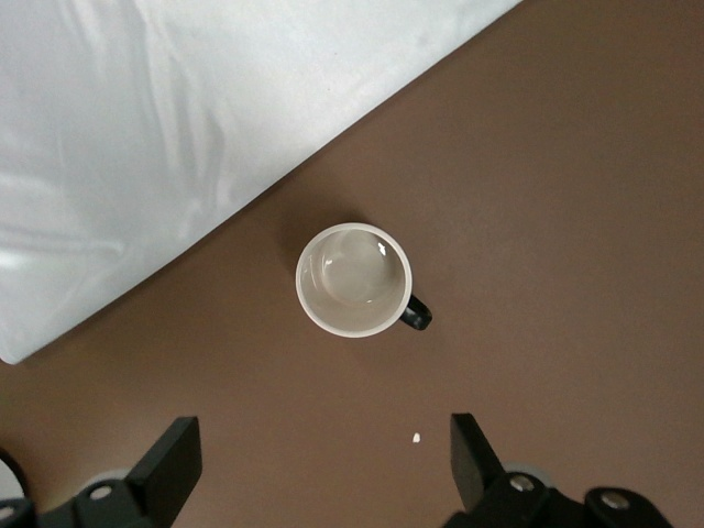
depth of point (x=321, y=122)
411 millimeters
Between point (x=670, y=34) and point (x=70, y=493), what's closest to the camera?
point (x=670, y=34)
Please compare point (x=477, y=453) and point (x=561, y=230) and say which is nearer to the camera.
point (x=477, y=453)
